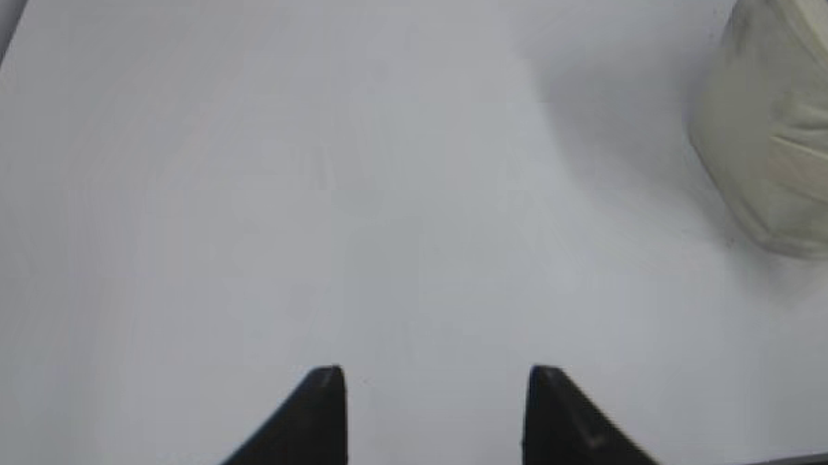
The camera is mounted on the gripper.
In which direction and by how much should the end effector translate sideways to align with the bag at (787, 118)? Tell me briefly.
0.187 metres right, roughly.
